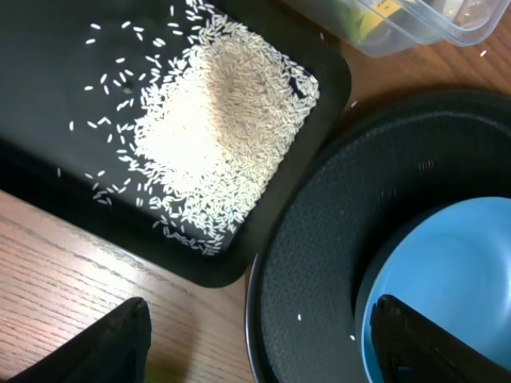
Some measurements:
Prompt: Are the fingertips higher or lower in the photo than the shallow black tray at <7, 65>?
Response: lower

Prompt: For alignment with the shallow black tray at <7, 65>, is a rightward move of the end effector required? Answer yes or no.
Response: no

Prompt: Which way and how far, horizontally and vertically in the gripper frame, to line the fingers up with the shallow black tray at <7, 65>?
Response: left: 172 millimetres, then up: 47 millimetres

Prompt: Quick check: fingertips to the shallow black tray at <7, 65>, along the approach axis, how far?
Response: 175 millimetres

